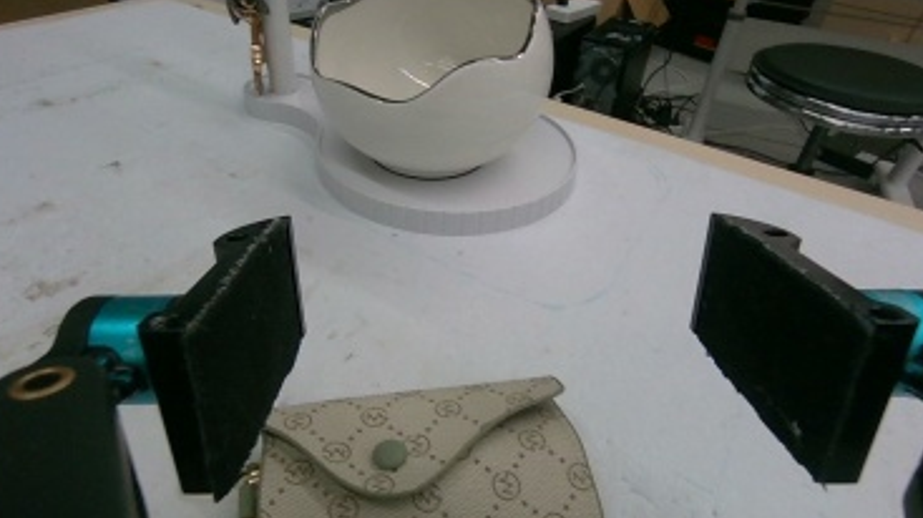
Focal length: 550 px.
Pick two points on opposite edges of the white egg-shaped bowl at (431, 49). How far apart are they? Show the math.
Physical size ≈ 12.2 cm
Opposite edges: (313, 77), (549, 77)
Size in pixels = 549 - 313 = 236 px
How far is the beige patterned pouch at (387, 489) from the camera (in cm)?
16.2
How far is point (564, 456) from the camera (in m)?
0.17
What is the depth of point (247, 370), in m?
0.09
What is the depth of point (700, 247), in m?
0.30
